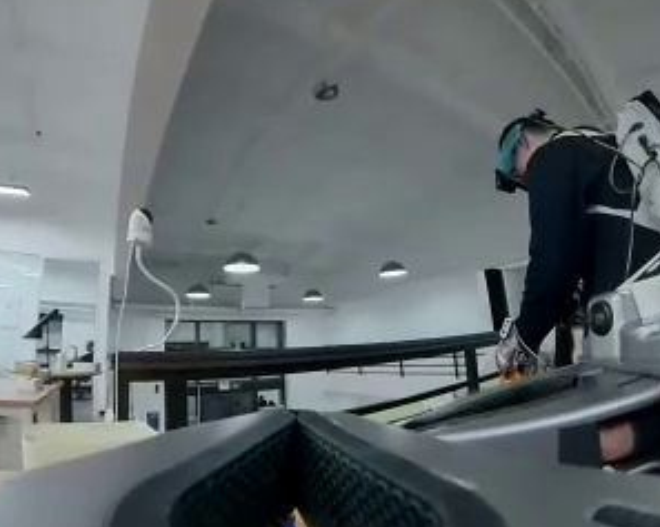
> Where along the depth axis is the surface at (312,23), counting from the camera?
Its depth is about 2.401 m.
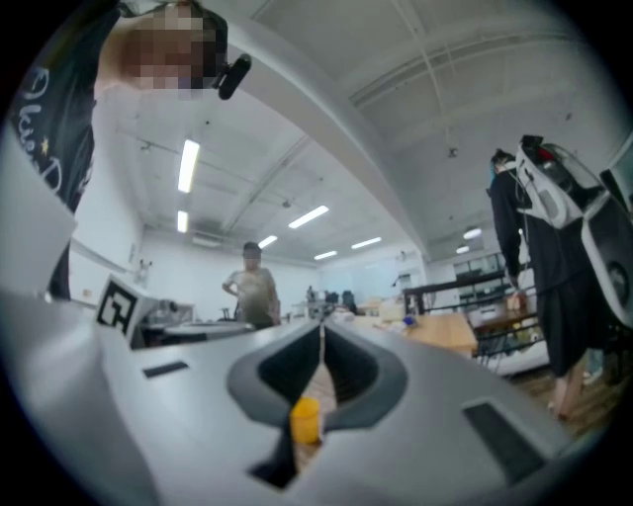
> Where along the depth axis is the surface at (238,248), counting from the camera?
Its depth is about 5.235 m.
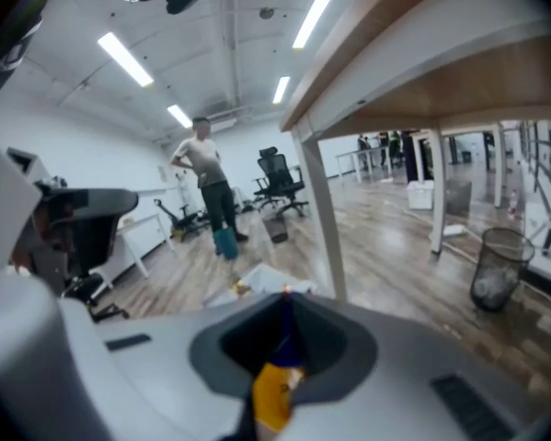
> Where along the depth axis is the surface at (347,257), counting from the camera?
Its depth is about 0.893 m.
